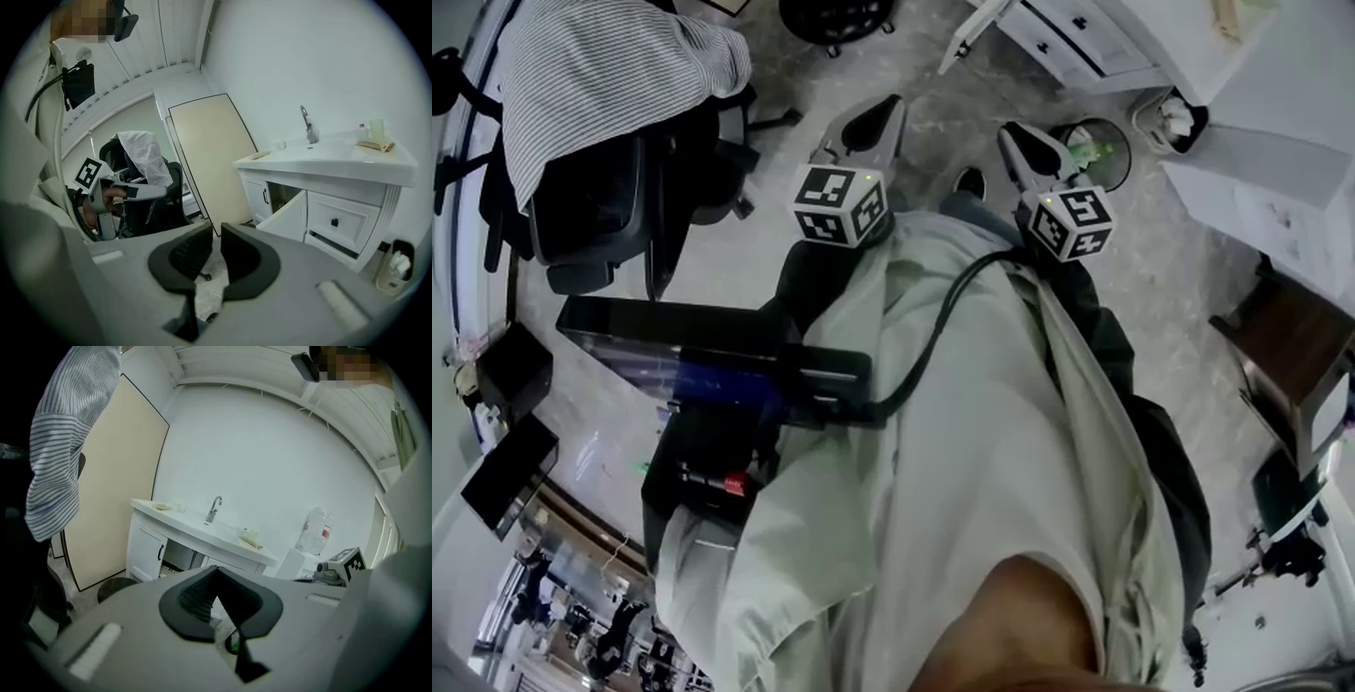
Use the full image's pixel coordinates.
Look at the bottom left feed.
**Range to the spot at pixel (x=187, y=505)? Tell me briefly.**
About 1044mm.

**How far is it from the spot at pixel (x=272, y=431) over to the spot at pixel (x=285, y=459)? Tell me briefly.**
About 394mm.

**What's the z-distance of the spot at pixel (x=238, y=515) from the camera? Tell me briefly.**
Its depth is about 985mm.

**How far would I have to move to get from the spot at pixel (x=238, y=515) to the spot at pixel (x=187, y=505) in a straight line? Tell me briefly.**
The distance is about 531mm.

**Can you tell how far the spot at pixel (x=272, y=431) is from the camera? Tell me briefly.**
It's roughly 868mm from the lens.

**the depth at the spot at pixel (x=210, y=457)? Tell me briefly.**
That's 982mm.

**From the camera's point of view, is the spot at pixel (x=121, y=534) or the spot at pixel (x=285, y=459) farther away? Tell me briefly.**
My answer is the spot at pixel (x=285, y=459).

